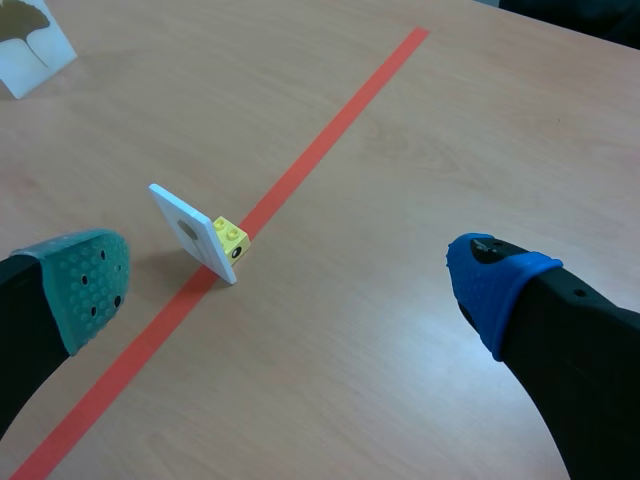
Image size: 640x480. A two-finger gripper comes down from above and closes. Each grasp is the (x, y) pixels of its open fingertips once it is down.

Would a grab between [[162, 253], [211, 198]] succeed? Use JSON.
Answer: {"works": true}

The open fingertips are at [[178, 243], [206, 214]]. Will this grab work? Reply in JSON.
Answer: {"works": true}

